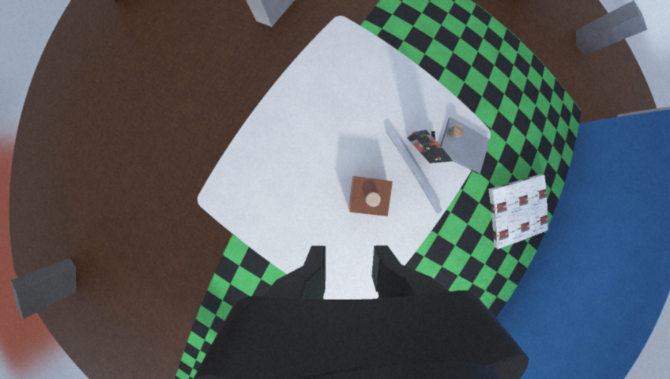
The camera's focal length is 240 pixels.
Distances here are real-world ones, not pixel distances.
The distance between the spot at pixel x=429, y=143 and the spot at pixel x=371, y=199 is 12.5cm.
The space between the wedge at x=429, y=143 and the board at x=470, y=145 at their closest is 0.8cm.
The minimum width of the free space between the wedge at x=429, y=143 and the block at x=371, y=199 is 7.9cm.
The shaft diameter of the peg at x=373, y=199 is 2.2cm.
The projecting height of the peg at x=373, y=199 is 1.0cm.
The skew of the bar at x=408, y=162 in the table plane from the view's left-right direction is 56 deg.
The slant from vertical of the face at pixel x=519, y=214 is 81 deg.
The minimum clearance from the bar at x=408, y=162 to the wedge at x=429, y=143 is 1.6cm.
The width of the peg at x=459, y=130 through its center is 2.2cm.
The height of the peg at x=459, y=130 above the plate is 1.3cm.
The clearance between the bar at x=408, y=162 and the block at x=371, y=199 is 4.6cm.
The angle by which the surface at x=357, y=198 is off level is 0 deg.
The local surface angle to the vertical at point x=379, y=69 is 90 deg.
